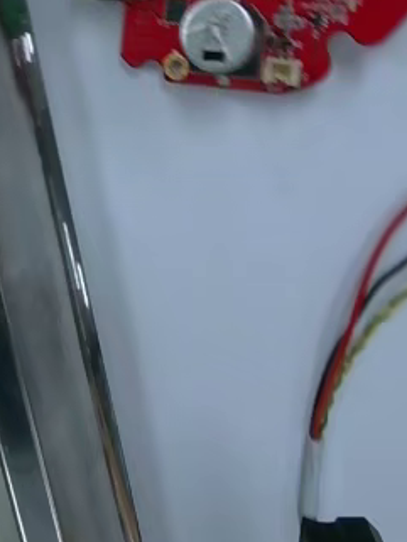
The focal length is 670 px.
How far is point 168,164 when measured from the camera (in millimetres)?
171

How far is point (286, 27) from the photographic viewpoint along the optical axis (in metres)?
0.150

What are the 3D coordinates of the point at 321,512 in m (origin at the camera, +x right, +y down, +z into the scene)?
(0.033, 0.068, 0.199)

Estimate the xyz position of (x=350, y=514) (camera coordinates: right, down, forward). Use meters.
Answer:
(0.041, 0.069, 0.200)

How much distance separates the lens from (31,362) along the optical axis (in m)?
0.160

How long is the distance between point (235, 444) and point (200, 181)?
75 mm

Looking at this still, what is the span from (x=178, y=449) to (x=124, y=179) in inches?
3.10

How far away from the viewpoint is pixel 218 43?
141mm

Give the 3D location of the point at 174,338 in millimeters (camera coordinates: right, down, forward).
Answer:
(-8, 18, 184)

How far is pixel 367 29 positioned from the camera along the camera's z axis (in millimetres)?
149

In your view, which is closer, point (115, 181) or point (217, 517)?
point (115, 181)

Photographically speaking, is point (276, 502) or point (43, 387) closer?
point (43, 387)

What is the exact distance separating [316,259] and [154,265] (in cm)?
4.3

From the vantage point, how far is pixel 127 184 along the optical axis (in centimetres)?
17.2

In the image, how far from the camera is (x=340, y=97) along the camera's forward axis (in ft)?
0.542

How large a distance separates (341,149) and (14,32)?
8.7 centimetres

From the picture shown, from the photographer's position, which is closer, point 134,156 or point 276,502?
point 134,156

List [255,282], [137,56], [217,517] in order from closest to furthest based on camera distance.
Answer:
[137,56] < [255,282] < [217,517]

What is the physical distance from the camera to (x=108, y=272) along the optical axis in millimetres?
179

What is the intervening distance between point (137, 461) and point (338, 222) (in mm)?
89

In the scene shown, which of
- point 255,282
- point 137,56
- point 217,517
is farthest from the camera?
point 217,517

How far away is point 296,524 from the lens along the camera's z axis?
20.0cm

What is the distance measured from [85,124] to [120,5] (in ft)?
0.101
